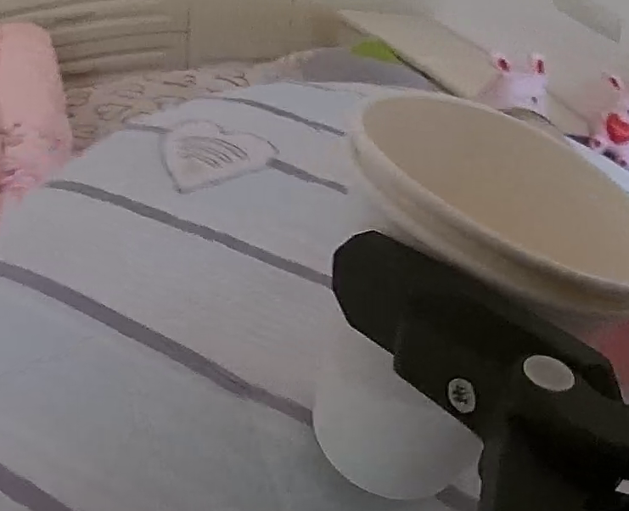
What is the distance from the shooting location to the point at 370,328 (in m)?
0.09

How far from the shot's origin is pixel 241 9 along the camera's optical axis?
1.78 m

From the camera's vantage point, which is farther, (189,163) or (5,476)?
(189,163)

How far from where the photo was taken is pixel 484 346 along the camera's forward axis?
72mm

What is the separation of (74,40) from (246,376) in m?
1.78

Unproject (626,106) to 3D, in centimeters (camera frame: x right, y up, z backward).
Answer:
(55.2, 29.1, -78.4)

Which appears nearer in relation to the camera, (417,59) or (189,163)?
(189,163)

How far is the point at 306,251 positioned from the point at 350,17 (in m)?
1.56

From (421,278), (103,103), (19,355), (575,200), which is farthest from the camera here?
(103,103)

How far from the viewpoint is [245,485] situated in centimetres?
13.7

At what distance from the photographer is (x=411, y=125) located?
0.368 ft

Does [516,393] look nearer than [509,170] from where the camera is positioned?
Yes

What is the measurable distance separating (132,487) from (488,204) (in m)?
0.12

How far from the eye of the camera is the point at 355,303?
0.09 metres

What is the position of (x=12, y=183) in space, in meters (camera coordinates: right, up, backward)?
(-0.407, 0.118, -0.637)

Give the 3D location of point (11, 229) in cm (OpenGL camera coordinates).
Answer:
(-13.4, 1.7, -20.8)

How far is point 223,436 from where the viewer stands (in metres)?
0.15

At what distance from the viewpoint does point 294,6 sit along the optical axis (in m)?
1.86

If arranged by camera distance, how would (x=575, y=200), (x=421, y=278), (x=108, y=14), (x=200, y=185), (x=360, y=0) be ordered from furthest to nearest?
(x=360, y=0), (x=108, y=14), (x=200, y=185), (x=575, y=200), (x=421, y=278)

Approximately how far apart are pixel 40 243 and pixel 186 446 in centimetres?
11.5

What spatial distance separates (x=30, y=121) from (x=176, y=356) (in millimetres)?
768

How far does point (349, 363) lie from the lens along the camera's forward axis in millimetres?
124

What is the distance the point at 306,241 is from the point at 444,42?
5.096 feet
